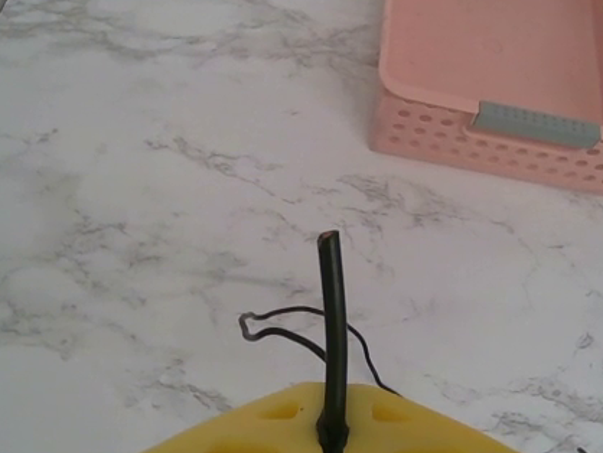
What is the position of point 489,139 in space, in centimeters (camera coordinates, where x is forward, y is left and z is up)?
(37.7, -12.8, 5.9)

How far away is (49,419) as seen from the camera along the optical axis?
0.319 meters

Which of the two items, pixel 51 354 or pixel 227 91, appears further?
pixel 227 91

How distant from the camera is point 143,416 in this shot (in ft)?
1.060

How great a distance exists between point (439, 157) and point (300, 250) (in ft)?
0.411

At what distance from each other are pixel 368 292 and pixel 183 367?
0.126 meters

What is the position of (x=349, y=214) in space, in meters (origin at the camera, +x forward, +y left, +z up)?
(0.397, -0.035, 0.008)

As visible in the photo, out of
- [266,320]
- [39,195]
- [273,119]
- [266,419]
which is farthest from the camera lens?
[273,119]

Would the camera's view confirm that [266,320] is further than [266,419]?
Yes

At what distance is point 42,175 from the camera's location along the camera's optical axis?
0.391 metres

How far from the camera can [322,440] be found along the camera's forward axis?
0.240ft

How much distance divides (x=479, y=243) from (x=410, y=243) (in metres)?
0.051

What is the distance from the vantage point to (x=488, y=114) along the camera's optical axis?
344 mm

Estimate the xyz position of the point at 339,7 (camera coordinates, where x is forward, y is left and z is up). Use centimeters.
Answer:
(49.3, -3.4, 19.0)

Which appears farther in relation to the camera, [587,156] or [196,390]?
[587,156]

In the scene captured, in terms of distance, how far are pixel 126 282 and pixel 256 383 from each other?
0.105 metres

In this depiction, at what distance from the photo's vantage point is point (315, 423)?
7.7cm

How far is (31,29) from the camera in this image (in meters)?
0.450

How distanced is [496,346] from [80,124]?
328mm

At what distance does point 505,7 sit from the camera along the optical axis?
0.508 metres

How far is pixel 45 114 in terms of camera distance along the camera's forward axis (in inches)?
16.32

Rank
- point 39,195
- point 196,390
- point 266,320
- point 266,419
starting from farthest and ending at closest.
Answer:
point 39,195, point 266,320, point 196,390, point 266,419

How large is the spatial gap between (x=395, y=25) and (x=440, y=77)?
0.064 meters
